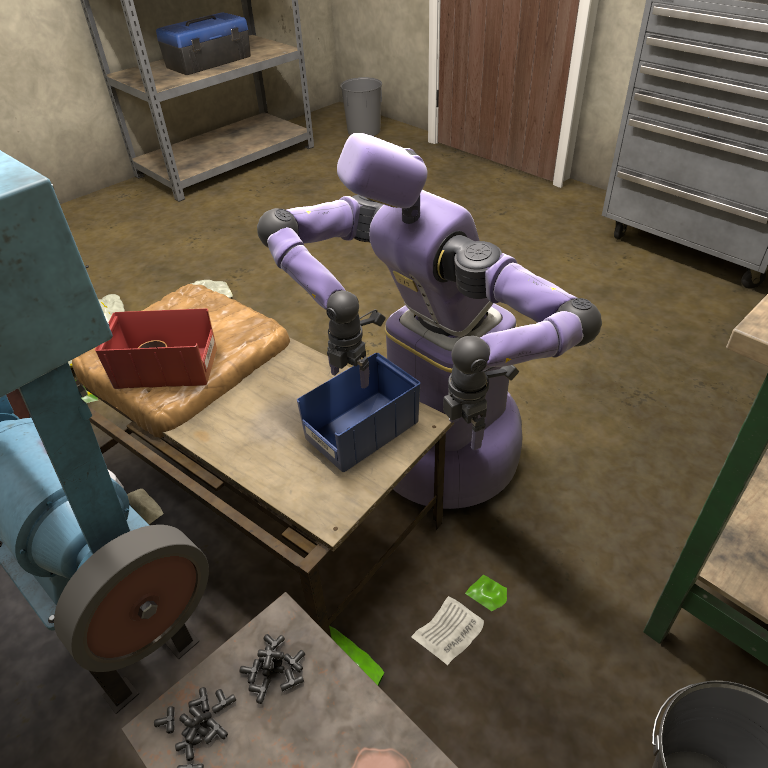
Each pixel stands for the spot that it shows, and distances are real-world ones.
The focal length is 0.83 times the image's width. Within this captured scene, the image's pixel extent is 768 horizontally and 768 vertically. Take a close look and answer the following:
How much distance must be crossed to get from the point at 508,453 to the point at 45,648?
125.1 centimetres

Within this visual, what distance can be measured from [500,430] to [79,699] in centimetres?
120.2

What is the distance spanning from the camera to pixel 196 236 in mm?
3016

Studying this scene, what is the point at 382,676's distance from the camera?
1471mm

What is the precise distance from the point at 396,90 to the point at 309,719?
3.67 metres

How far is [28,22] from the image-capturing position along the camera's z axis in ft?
9.38

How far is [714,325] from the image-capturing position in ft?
7.82

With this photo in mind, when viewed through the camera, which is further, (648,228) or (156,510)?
(648,228)

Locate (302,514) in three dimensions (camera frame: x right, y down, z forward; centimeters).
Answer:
(-16.8, 26.9, 133.3)

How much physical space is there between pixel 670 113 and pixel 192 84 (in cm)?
210.9

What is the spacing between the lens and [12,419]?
49.28 inches

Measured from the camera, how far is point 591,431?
2.02 meters

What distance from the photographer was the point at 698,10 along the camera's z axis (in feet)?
6.96

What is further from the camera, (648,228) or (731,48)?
(648,228)

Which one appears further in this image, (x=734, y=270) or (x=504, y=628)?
(x=734, y=270)

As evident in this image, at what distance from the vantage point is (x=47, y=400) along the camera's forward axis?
806mm

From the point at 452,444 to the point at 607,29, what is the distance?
218.7cm

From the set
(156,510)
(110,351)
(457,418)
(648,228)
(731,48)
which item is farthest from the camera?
(648,228)

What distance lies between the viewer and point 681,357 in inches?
88.88

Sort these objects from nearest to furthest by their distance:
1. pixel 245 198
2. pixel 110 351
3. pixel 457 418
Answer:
pixel 457 418, pixel 110 351, pixel 245 198

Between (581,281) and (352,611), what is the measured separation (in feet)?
5.47

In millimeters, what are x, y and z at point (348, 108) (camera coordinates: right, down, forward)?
(-204, -1583, 3720)

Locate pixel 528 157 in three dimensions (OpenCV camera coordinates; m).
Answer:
(0.739, -1.158, 3.311)
